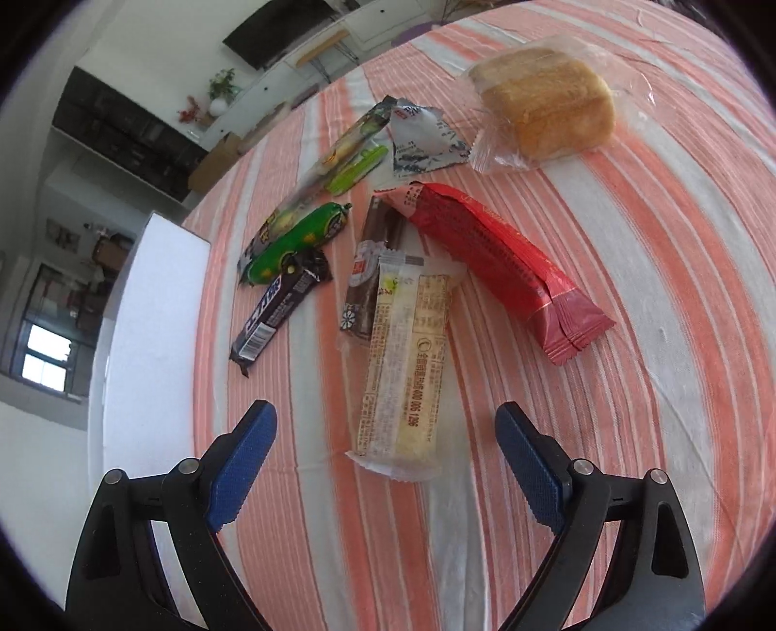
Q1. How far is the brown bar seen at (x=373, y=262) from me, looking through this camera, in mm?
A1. 154 millimetres

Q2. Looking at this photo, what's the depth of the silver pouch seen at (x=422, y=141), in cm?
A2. 16.0 centimetres

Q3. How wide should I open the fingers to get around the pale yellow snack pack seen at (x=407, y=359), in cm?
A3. 3.5 centimetres

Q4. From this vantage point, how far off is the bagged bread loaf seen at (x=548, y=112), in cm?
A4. 9.9 centimetres

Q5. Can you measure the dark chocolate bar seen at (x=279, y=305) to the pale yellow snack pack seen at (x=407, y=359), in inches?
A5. 3.8 inches

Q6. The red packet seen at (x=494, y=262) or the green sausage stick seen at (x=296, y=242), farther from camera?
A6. The green sausage stick

